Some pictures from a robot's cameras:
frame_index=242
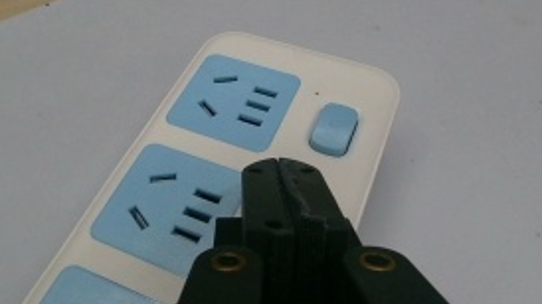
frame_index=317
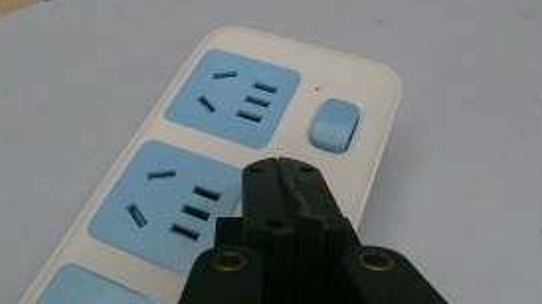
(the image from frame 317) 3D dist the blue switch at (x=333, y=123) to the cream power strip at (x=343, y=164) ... 0.013 m
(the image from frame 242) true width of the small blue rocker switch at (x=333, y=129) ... 0.011 m
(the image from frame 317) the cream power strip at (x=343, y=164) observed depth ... 0.120 m
